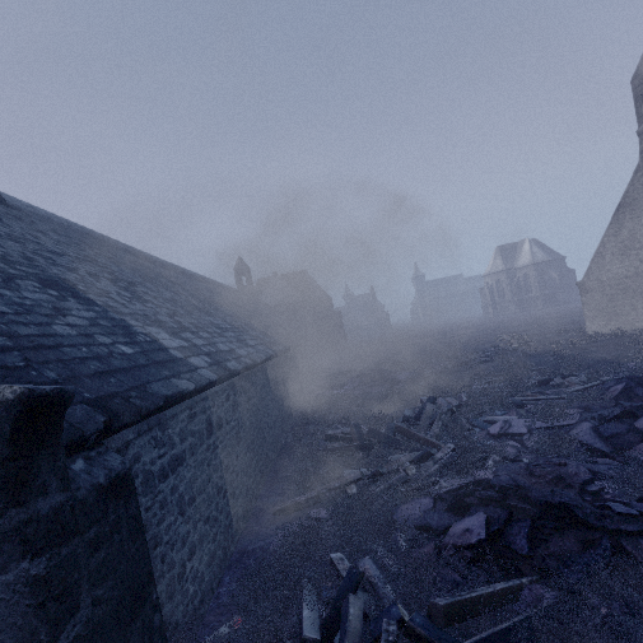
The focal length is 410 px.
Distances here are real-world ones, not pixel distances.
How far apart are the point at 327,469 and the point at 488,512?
13.3 ft

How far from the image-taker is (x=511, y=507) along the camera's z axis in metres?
5.11

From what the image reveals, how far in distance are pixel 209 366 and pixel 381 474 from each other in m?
3.75

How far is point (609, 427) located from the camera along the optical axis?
7.91 m

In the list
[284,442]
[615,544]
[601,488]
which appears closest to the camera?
[615,544]

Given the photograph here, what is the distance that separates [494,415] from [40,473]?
1130 centimetres

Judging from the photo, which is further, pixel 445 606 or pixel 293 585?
pixel 293 585

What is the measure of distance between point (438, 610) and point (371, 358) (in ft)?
114

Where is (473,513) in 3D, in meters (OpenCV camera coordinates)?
(1.96, 2.51, 5.21)

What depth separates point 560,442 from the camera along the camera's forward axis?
307 inches

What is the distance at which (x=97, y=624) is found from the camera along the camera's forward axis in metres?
2.61

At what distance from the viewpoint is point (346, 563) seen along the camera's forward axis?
486 cm

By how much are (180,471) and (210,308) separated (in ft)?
33.8

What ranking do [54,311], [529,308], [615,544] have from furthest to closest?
1. [529,308]
2. [54,311]
3. [615,544]

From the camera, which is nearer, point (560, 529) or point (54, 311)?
point (560, 529)

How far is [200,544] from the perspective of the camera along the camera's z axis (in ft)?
17.4

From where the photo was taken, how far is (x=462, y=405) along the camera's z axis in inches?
486

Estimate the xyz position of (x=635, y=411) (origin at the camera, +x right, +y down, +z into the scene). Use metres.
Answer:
(5.95, 1.75, 7.86)

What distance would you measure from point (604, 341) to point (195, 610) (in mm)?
23387

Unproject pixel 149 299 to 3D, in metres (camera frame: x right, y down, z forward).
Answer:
(-4.18, -0.49, 9.78)

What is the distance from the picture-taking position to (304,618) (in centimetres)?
402

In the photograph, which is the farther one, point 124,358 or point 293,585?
point 124,358

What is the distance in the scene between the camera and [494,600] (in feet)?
12.9
